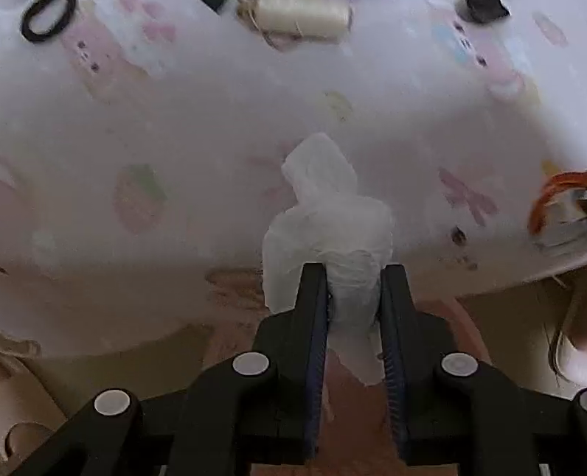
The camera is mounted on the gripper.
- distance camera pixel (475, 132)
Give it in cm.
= 20.4
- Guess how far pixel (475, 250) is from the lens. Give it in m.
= 0.186
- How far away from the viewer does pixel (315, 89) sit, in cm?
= 20.8
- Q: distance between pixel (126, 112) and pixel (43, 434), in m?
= 0.451
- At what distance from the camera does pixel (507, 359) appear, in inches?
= 22.8
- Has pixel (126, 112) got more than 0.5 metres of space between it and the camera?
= nope
